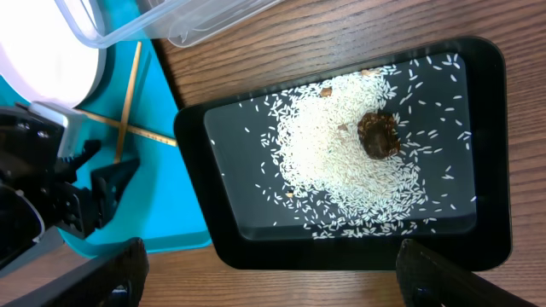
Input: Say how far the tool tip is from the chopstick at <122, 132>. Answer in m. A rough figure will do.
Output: The chopstick at <122, 132> is 0.32 m away.
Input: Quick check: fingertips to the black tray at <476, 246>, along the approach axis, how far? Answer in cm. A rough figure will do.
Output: 11 cm or so.
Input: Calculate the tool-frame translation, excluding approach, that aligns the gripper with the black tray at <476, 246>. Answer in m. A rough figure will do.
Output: Move the gripper 0.18 m right and 0.10 m down.
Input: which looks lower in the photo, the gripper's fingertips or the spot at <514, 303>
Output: In the photo, the spot at <514, 303> appears lower than the gripper's fingertips.
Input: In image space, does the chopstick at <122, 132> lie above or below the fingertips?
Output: In the image, the chopstick at <122, 132> is above the fingertips.
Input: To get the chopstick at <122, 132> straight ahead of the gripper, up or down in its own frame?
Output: To aim directly at the chopstick at <122, 132>, the end effector must shift, in its own frame, down.
